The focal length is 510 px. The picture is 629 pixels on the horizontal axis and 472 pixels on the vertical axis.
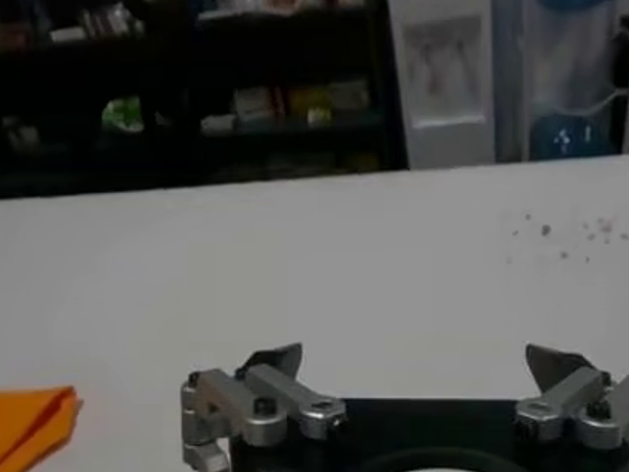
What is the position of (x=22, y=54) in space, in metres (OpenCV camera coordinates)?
(-1.006, -0.632, 1.928)

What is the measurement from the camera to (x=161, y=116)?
142.8cm

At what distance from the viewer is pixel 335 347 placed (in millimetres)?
401

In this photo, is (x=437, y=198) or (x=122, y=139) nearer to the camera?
(x=437, y=198)

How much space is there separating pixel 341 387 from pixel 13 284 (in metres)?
0.419

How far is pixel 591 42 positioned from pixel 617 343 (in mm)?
1761

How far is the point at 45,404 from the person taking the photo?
408mm

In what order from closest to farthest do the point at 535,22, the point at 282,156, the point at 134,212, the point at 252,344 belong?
1. the point at 252,344
2. the point at 134,212
3. the point at 535,22
4. the point at 282,156

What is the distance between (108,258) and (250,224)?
16.0 centimetres

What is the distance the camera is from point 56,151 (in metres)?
2.057

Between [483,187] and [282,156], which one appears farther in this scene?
[282,156]

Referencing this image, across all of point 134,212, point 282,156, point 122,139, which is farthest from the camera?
point 282,156

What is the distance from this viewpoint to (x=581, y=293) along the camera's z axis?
383 millimetres

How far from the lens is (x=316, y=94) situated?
193.1 centimetres

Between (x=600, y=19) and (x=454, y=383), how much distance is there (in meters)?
1.820

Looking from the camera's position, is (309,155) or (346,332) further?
(309,155)

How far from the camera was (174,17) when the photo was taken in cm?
136.4

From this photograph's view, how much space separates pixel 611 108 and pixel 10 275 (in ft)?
5.471

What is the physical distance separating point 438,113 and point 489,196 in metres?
1.157

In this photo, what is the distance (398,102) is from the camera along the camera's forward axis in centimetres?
166.1

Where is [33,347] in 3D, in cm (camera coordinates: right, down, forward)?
(-24.8, 10.0, 49.3)

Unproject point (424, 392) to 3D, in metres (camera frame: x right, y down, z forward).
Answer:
(0.077, 0.108, 0.344)

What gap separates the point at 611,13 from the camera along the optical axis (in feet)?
5.346
